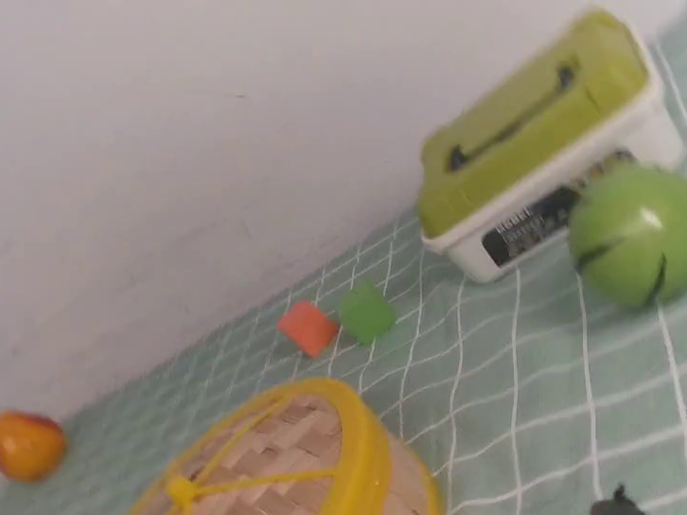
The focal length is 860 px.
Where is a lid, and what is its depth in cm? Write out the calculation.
Location: (582, 79)
Opposite edges: (418, 207), (633, 37)
Span in pixels = sqrt((633 - 418)^2 + (207 - 37)^2) = 274 px
Physical span ≈ 18.5 cm
Distance from the camera = focal length * physical span / span in pixels = 860 * 18.5 / 274 = 58.1 cm
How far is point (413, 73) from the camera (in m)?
0.790
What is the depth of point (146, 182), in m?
0.894
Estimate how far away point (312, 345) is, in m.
0.785
